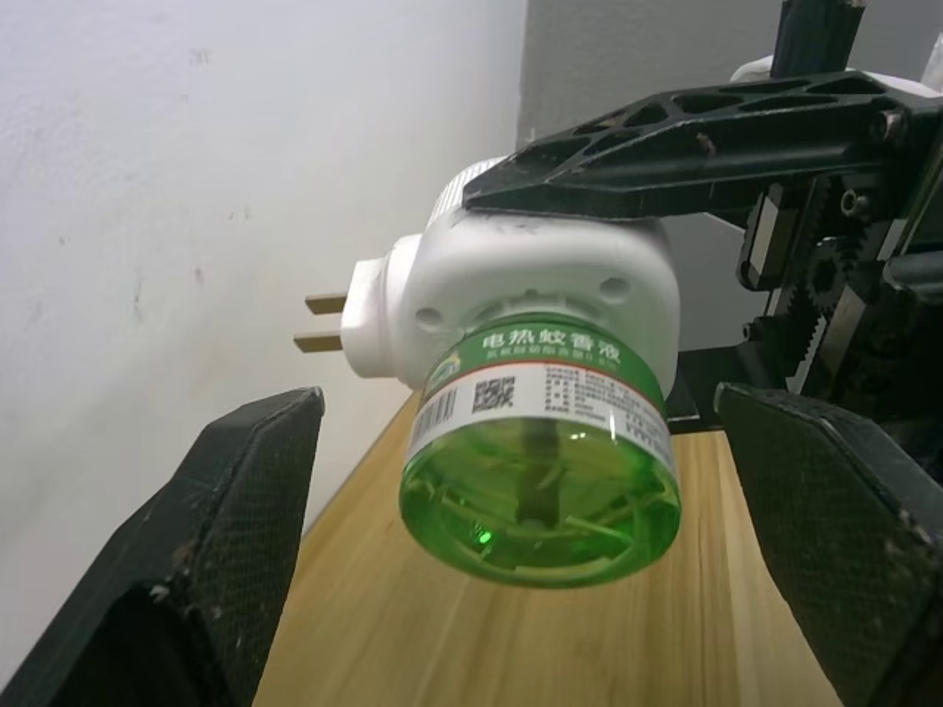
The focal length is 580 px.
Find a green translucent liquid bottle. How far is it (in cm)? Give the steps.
Pixel: (541, 485)
Edges: (408, 451), (671, 451)
Size in the image = 671 − 408 = 263 px
Real size ≈ 3.7 cm
Depth = focal length × real size ÷ size in the image = 580 × 3.7 ÷ 263 = 8.2 cm
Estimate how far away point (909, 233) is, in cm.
9.3
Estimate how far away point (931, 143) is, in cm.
8.9
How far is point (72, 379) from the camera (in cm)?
17.7
